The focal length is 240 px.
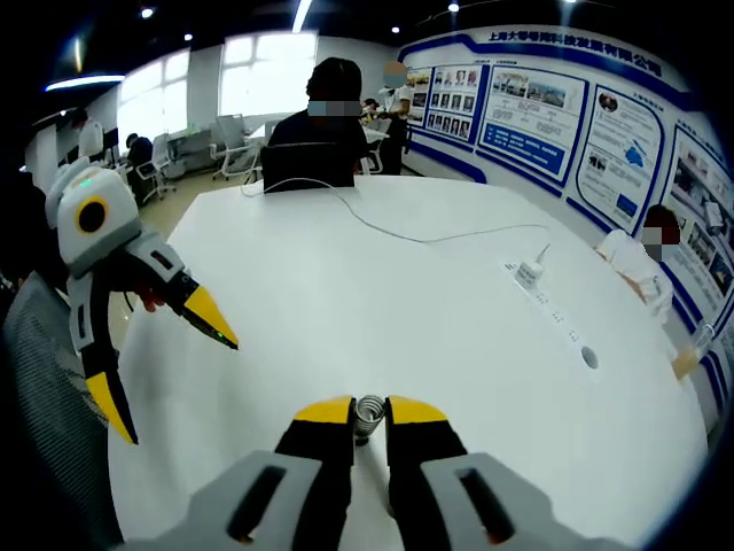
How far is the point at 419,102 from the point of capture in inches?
117.20

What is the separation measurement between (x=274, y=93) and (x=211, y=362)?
15.241 ft

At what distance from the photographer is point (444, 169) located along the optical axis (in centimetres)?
295.1

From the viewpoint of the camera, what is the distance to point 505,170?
2.02m

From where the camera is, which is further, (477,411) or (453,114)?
(453,114)

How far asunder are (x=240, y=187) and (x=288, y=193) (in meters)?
0.16

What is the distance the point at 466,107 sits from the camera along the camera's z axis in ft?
7.15

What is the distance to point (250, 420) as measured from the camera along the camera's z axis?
155 mm

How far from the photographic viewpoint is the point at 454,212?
525mm

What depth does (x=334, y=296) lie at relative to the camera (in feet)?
0.91

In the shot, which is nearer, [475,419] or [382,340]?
[475,419]

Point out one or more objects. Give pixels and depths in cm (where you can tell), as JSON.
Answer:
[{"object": "white table", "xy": [379, 288], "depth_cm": 29.6}, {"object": "spring", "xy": [367, 421]}, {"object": "power strip", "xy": [549, 301], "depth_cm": 31.7}]

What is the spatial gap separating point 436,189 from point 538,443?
656 millimetres

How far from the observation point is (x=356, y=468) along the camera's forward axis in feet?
0.46

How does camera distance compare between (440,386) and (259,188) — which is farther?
(259,188)

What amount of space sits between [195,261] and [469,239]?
0.48 m

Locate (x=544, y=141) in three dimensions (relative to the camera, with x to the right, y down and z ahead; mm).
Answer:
(1543, -1269, 1457)

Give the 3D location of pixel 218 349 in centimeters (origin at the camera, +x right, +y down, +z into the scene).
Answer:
(-15.2, 6.5, 20.0)
